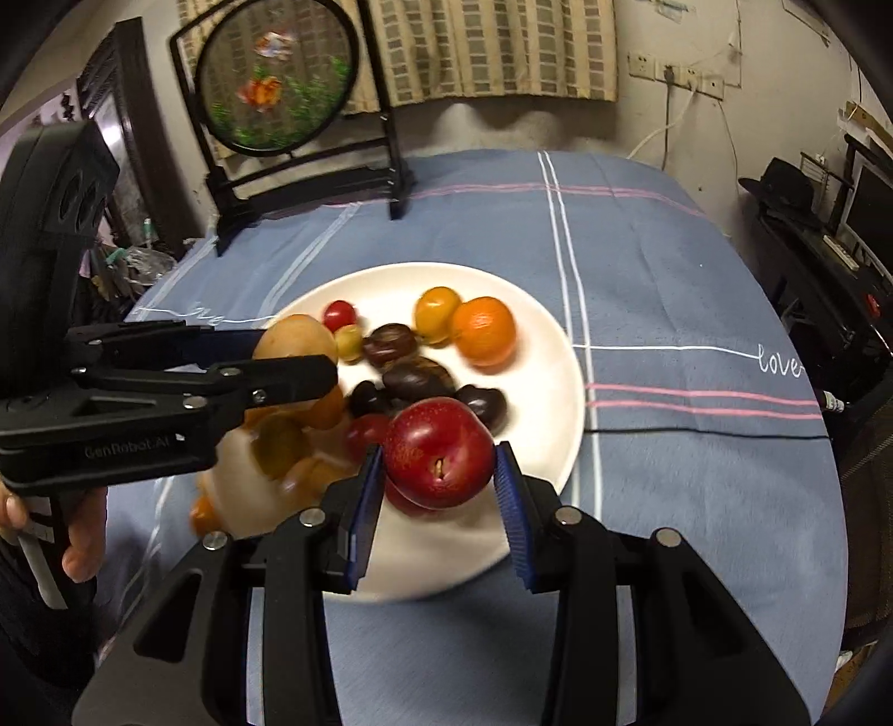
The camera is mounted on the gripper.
Q: The red plum at pixel x=437, y=449 less wide than 0.74 inches? Reply YES or NO.
A: NO.
Q: Give the depth of the red plum at pixel x=437, y=449 relative to the camera.
A: It's roughly 4.1 inches from the lens.
